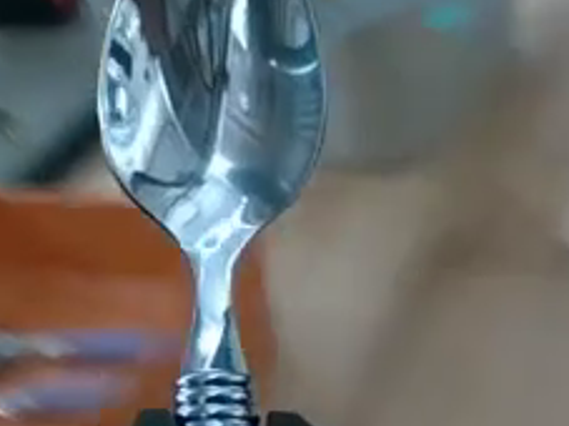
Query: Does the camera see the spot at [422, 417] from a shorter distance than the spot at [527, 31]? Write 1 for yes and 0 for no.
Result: 1
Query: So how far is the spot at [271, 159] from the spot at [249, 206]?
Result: approximately 0.8 cm
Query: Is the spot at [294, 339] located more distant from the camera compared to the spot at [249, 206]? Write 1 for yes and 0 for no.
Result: 1
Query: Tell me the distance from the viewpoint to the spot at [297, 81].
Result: approximately 11.9 cm
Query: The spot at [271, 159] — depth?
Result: approximately 11.5 cm
